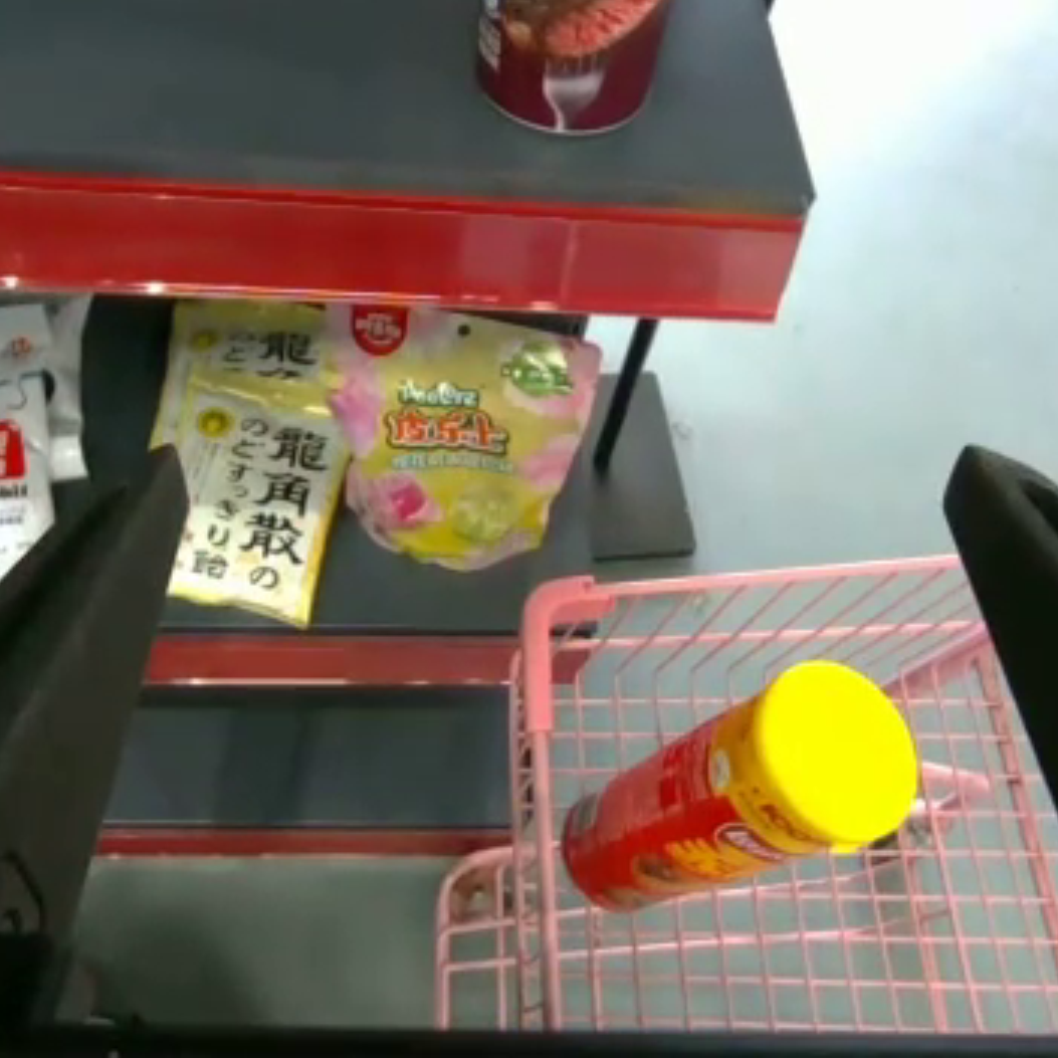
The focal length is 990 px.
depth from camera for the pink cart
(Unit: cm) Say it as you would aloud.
One hundred twelve centimetres
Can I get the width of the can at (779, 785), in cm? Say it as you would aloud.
Six centimetres
